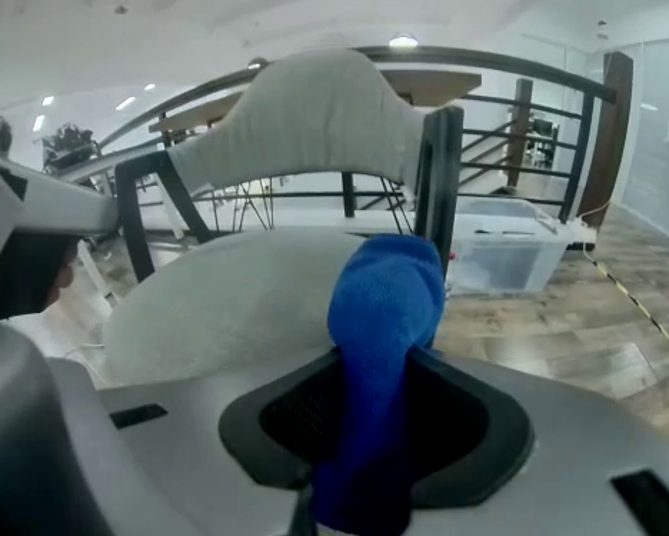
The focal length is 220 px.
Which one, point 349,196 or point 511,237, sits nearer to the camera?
point 511,237

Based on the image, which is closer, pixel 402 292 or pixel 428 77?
pixel 402 292

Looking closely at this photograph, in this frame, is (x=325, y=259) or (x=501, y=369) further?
(x=325, y=259)

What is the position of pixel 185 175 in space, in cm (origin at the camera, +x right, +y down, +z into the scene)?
(-31.2, -17.7, 38.7)

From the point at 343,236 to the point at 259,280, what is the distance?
0.17m

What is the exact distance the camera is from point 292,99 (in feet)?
1.25

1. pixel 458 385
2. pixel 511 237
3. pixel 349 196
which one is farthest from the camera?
pixel 349 196

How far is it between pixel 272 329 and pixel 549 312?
1.00 metres

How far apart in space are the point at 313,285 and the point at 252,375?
19.1cm

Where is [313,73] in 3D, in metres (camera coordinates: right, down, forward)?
(-0.061, -0.394, 0.347)

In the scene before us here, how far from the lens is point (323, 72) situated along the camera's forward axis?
1.116ft

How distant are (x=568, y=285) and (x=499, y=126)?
6.940 feet

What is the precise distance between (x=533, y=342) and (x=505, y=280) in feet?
0.88

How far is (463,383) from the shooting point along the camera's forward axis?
6.4 centimetres

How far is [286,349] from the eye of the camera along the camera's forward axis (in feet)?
0.64

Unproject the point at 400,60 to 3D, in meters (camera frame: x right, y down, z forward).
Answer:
(0.272, -0.980, 0.717)

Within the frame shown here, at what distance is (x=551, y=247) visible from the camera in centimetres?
59.2

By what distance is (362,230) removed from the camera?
3.822 feet

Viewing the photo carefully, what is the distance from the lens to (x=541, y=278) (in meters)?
0.67

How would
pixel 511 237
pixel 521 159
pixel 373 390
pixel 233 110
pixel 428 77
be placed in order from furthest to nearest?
pixel 521 159
pixel 511 237
pixel 233 110
pixel 428 77
pixel 373 390

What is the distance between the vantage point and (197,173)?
40.4 cm

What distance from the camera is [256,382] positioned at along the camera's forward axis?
7.6 cm

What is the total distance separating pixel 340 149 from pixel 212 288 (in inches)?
13.42
